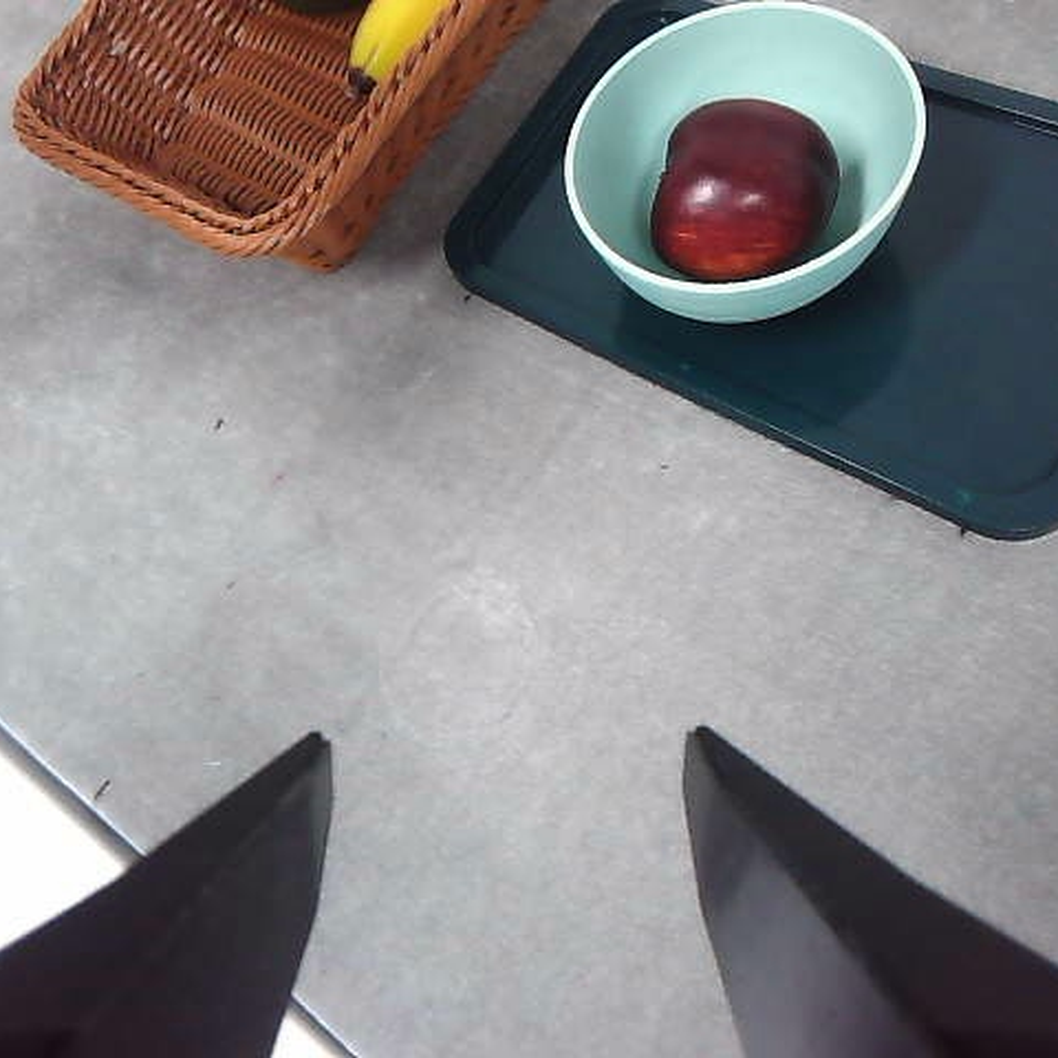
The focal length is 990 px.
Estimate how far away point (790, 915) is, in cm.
8.7
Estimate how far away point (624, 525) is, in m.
0.366
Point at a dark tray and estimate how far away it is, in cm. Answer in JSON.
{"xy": [1017, 331], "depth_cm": 34.6}
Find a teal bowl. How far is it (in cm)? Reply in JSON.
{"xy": [836, 87], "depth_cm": 35.6}
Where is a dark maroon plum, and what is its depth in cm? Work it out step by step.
Pixel: (741, 186)
Edges: (657, 190), (834, 190)
Span in the image = 834 − 657 = 177 px
Physical span ≈ 6.0 cm
Depth = focal length × physical span / span in the image = 990 × 6.0 / 177 = 33.6 cm
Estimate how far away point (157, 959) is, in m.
0.075
